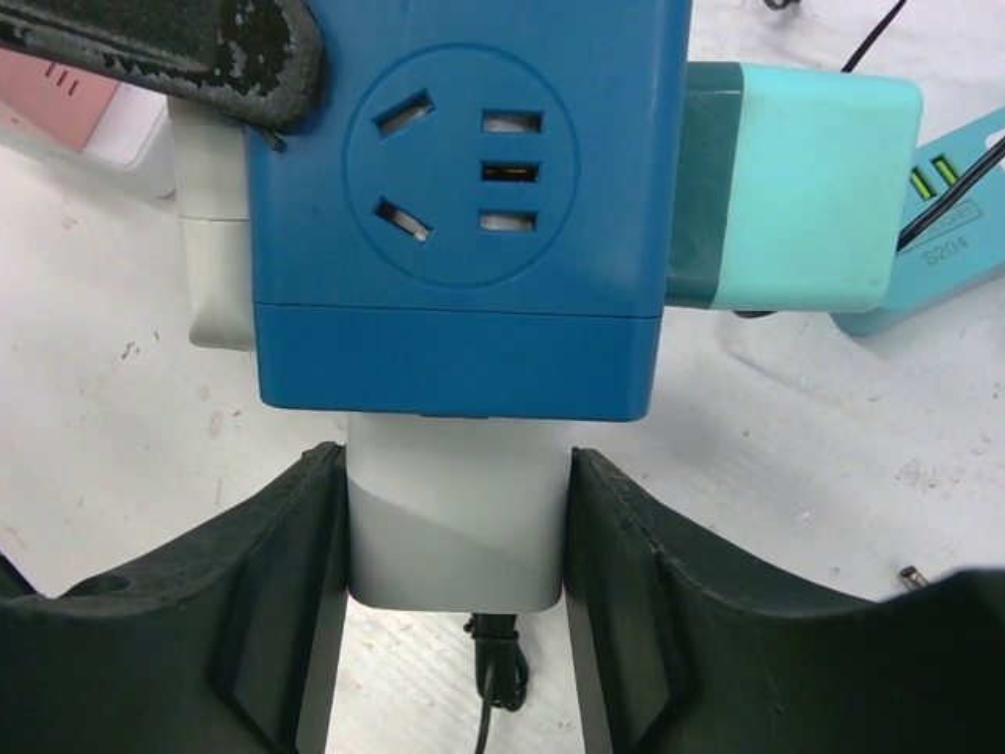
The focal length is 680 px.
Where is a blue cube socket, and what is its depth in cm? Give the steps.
Position in the image: (464, 200)
Edge pixels: (251, 198), (670, 211)
Span in the image = sqrt((670 - 251)**2 + (211 - 198)**2) = 419 px
Real span ~ 5.5 cm
Depth = focal length * real span / span in the image = 680 * 5.5 / 419 = 8.9 cm
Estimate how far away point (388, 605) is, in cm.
12.4
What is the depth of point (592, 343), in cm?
9.3
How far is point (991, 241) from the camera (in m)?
0.222
